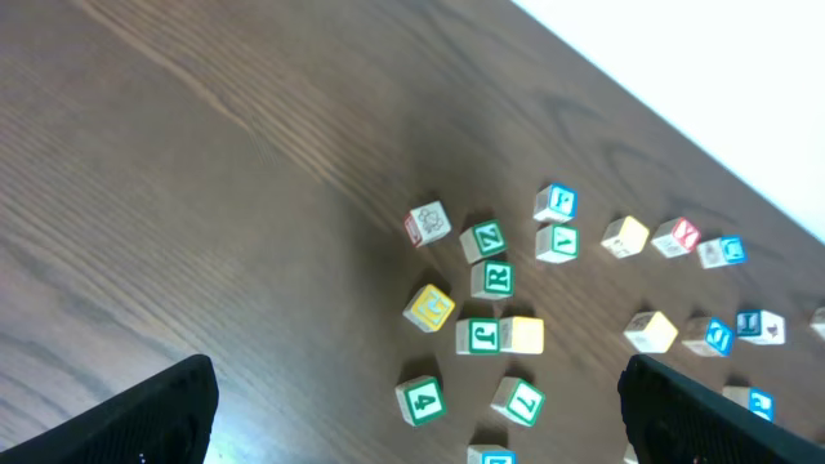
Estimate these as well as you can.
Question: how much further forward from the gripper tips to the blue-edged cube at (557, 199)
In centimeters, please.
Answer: 32.6

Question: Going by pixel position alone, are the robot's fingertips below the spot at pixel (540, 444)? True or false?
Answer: false

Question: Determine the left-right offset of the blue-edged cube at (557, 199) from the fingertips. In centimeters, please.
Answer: right 14.4

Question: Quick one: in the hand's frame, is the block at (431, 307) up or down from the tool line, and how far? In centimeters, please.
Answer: down 14.4

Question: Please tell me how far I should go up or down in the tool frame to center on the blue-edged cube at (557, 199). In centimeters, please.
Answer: down 8.4

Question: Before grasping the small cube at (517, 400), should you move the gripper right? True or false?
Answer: true

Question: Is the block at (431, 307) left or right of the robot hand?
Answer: right

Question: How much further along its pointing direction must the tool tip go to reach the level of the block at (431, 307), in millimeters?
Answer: 224

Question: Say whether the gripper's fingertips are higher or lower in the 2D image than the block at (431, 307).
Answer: lower

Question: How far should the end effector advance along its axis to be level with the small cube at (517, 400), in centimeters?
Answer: 18.7

